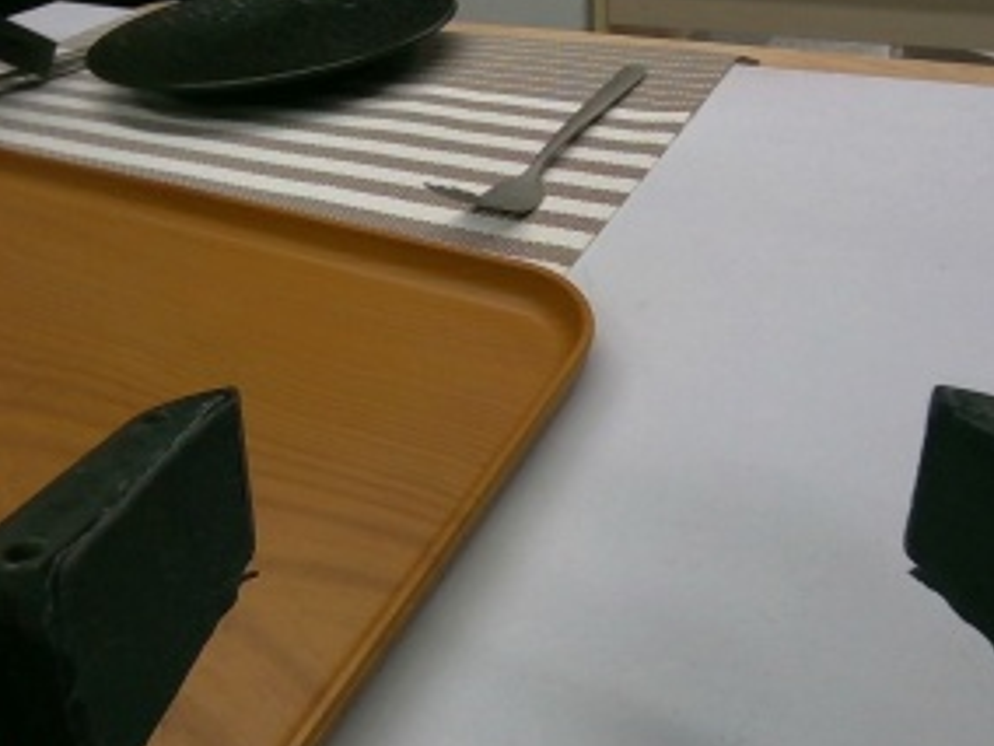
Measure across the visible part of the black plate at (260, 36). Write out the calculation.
Real size ≈ 20.1 cm
Edge pixels: (88, 59), (452, 11)
Size in the image = sqrt((452 - 88)^2 + (59 - 11)^2) = 367 px
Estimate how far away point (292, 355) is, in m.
0.222
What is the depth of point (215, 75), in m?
0.416
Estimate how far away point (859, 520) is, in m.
0.167
